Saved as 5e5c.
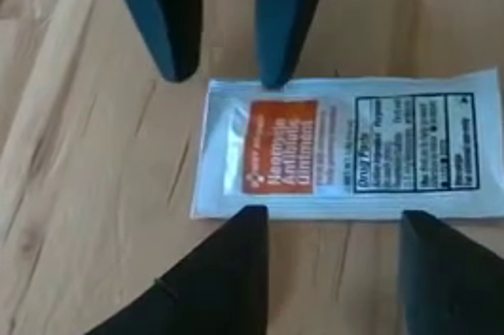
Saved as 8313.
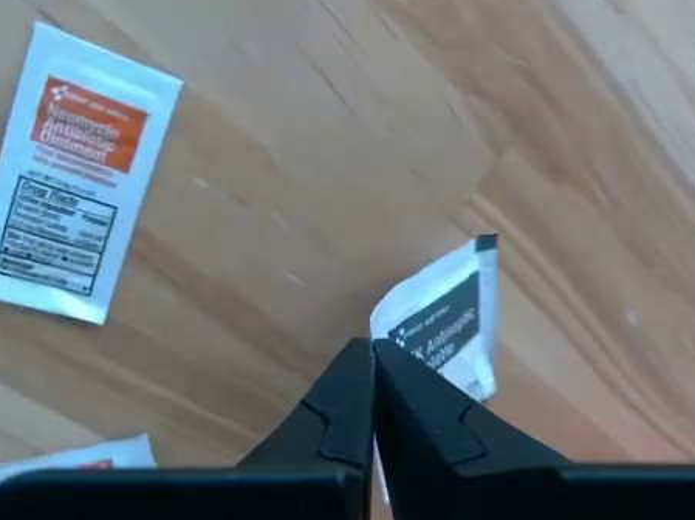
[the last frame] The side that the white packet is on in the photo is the left.
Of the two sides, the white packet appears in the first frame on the right.
